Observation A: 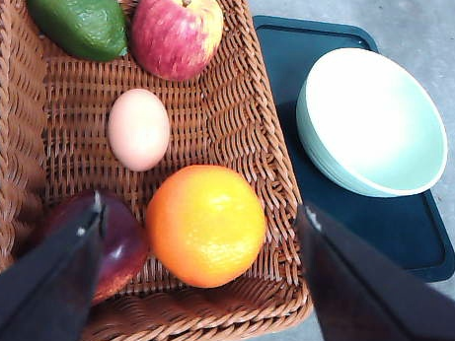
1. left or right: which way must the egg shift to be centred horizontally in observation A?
right
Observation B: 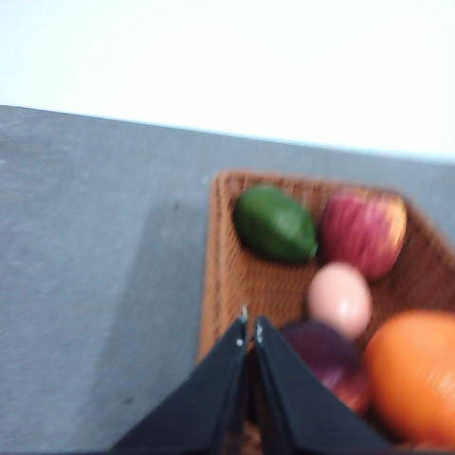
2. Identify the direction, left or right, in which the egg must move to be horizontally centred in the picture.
left
